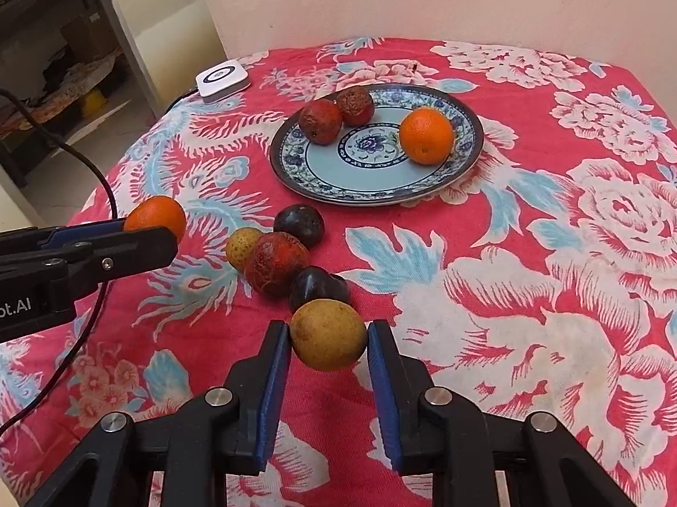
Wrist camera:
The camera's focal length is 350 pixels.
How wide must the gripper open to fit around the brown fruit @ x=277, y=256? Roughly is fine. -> 23 mm
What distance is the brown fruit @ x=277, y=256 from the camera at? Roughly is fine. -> 159 mm
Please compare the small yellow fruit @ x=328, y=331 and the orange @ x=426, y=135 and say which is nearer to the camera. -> the small yellow fruit
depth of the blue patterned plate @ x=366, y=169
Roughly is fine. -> 226 mm
